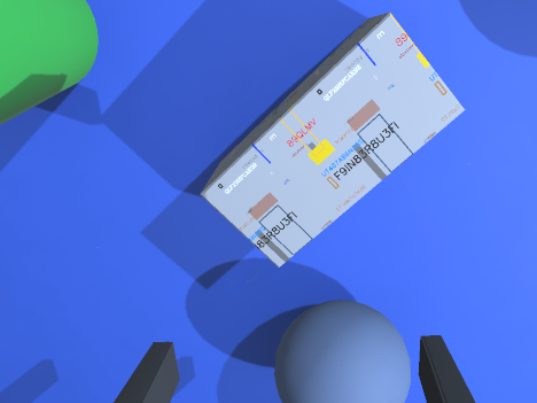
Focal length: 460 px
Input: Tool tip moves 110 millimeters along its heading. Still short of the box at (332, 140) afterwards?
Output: No
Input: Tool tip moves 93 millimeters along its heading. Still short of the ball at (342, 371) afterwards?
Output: No
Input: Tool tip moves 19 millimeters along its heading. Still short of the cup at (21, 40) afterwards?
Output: Yes
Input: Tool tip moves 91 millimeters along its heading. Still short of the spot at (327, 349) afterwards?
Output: No
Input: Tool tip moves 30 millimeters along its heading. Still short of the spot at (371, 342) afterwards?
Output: Yes
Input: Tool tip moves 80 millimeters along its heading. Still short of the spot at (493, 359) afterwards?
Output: Yes
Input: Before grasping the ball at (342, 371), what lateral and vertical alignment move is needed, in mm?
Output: 17 millimeters right and 54 millimeters down
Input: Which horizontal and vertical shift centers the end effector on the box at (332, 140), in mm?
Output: 11 millimeters right and 48 millimeters up
